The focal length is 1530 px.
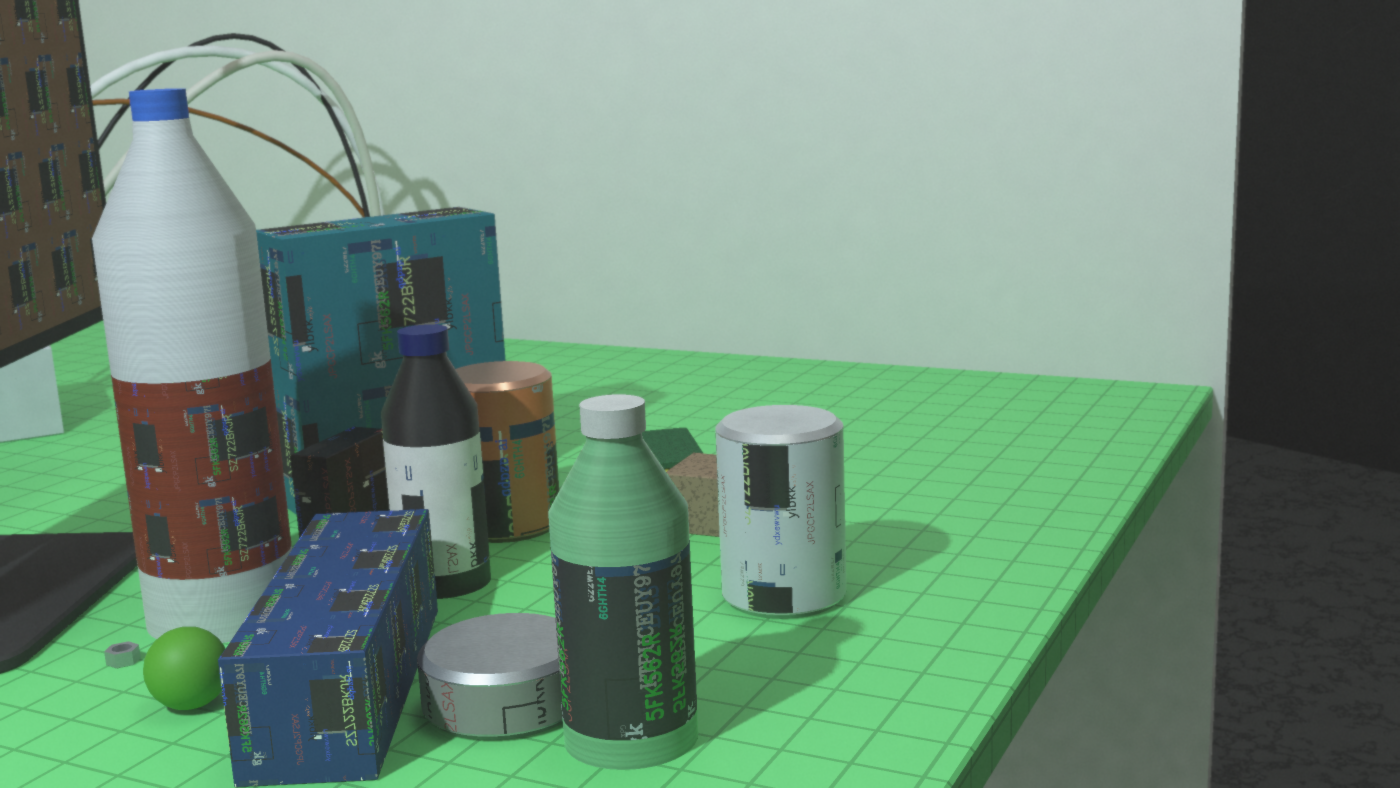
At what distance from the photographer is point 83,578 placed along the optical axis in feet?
3.168

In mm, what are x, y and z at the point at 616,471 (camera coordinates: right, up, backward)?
(-38, -35, -693)

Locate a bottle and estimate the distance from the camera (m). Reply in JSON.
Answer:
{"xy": [190, 377], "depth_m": 0.843}

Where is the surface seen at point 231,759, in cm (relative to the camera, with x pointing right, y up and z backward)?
(-21.7, -16.9, -70.9)

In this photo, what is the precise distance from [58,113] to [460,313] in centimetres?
31.6

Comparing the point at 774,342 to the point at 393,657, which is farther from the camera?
the point at 774,342

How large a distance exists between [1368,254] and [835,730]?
11.840ft

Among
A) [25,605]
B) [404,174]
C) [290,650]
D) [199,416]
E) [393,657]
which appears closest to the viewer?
[290,650]

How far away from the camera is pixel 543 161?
5.256 feet

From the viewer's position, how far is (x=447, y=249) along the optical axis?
109.4 cm

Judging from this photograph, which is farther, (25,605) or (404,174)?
(404,174)

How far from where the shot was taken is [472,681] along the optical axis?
73.9cm

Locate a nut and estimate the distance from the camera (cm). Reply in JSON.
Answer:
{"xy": [122, 654], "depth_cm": 85.1}

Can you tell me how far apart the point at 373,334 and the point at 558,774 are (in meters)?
0.453

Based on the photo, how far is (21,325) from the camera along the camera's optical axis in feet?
3.367

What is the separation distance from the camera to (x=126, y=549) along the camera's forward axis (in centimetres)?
101.6

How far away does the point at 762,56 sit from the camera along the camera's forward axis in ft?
4.808

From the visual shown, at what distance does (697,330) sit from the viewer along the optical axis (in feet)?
5.145

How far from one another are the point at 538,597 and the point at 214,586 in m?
0.188
